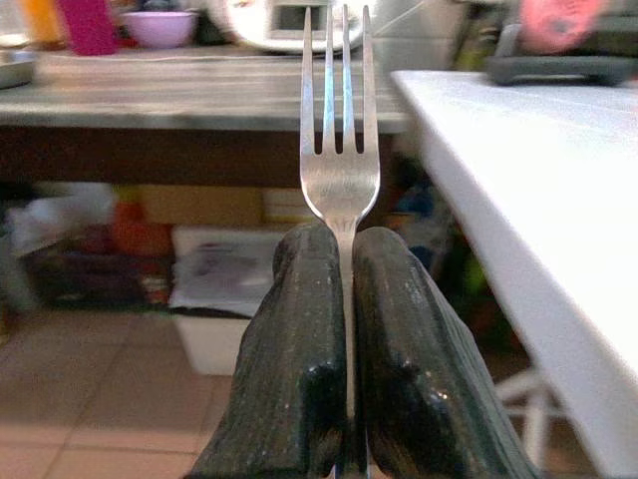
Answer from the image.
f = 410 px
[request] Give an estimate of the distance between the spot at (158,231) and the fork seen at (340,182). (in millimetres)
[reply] 1053 mm
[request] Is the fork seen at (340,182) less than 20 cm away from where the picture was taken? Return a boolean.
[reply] true
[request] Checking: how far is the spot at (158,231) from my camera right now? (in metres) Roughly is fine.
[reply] 1.07 m
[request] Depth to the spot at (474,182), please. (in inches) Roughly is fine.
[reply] 12 in
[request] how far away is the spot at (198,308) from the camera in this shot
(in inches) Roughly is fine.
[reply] 34 in
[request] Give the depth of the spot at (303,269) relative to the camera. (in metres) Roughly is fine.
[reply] 0.07 m
